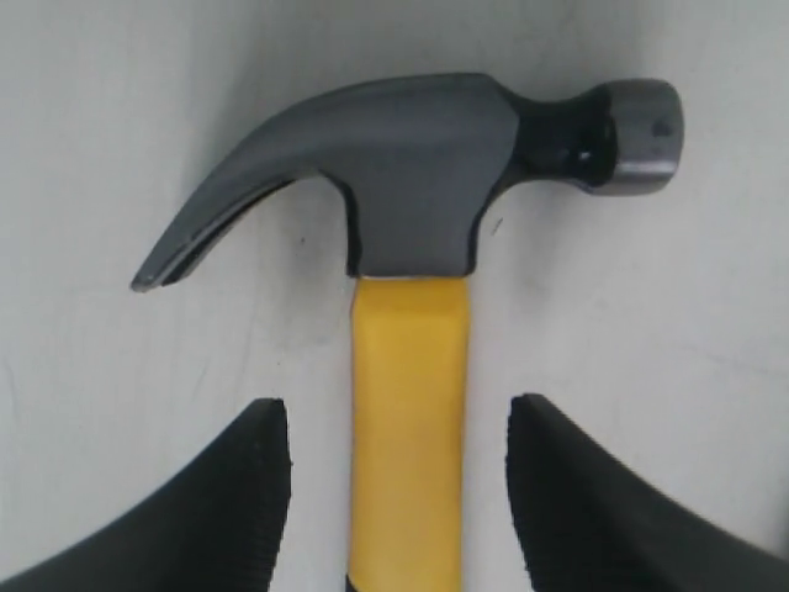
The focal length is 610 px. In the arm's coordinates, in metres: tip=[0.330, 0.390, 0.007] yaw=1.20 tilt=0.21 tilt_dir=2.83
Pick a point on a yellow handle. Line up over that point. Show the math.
Yellow handle: at (409, 371)
Spot straight below the gripper: (399, 433)
Error right in the picture ≈ 0.002 m
Error up in the picture ≈ 0.012 m
Picture right, in the arm's axes = (cos(yaw), sin(yaw)) = (cos(1.20), sin(1.20)) = (0.362, 0.932)
Picture up, in the arm's axes = (-sin(yaw), cos(yaw)) = (-0.932, 0.362)
Move = error right × picture right + error up × picture up = 0.002 × (0.362, 0.932) + 0.012 × (-0.932, 0.362) = (-0.010, 0.006) m
Goal = tip + move = (0.330, 0.390) + (-0.010, 0.006) = (0.320, 0.396) m
Distance to move = √((-0.010)² + 0.006²) = 0.012 m
Lined up already (within 0.02 m)? 0.012 < 0.02, so yes
